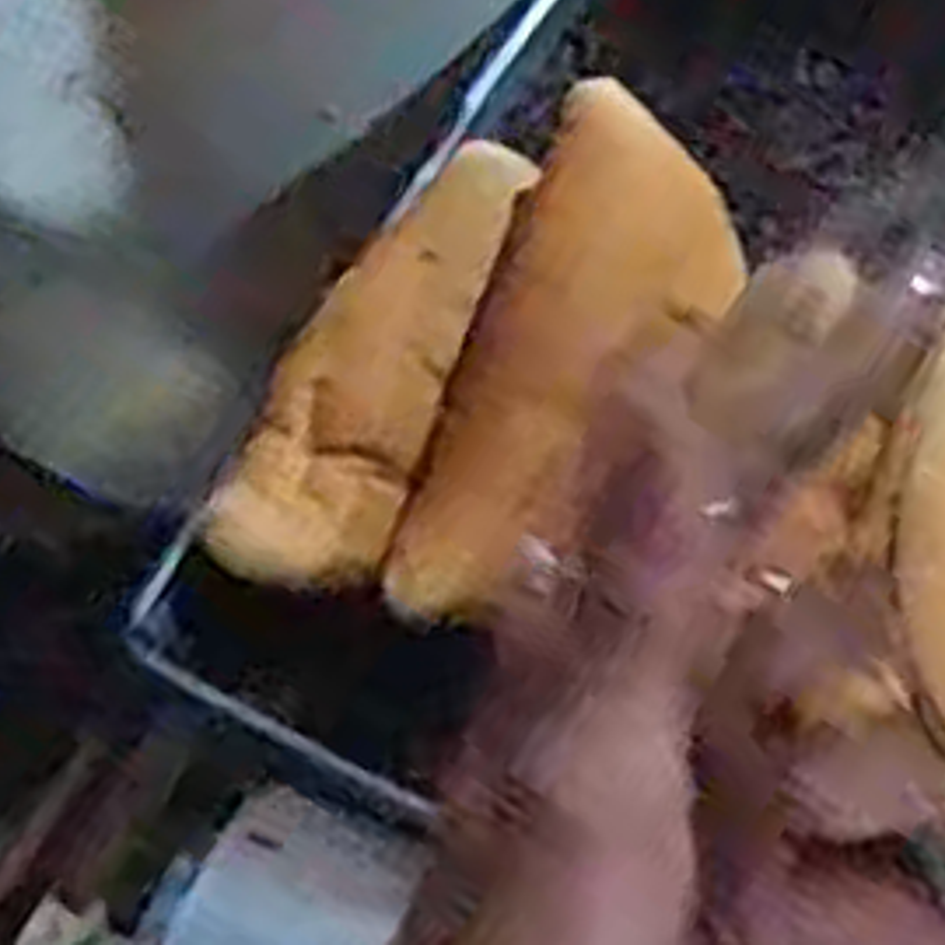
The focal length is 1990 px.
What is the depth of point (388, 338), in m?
0.540
